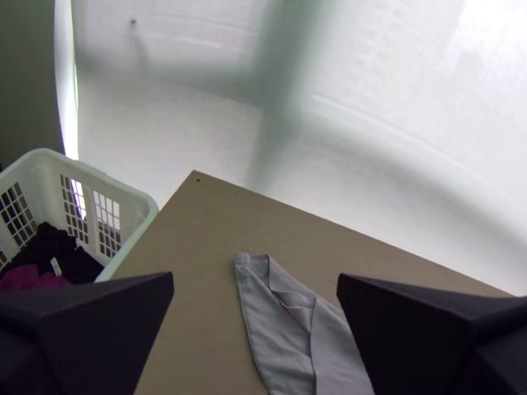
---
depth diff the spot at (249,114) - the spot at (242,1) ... 14.5 cm
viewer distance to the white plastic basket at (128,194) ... 48.4 cm
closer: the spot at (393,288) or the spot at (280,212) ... the spot at (393,288)
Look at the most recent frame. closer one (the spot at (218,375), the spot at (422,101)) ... the spot at (218,375)
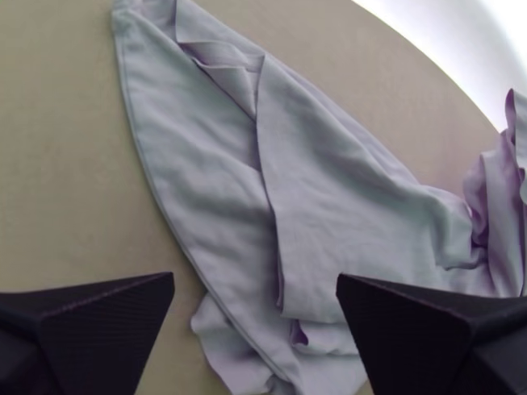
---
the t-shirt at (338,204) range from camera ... 20.0 cm
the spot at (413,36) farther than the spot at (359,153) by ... 16.3 cm
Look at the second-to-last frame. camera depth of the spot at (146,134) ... 59.8 cm
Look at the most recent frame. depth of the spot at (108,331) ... 5.8 cm
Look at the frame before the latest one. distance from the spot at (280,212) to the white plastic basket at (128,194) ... 29.6 cm
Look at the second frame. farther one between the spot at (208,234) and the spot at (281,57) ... the spot at (281,57)
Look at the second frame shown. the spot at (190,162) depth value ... 17.3 cm
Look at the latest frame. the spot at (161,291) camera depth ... 9.2 cm
